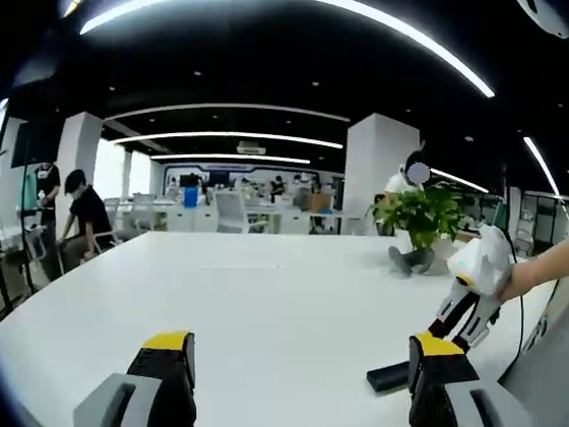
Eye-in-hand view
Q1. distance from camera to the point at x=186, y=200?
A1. 309 centimeters.

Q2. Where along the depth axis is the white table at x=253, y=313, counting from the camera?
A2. 37 centimeters.

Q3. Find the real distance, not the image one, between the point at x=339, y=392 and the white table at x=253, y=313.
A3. 23 centimeters.

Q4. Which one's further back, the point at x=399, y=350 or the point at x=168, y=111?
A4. The point at x=168, y=111.

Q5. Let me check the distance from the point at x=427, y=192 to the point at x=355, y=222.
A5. 249 centimeters.

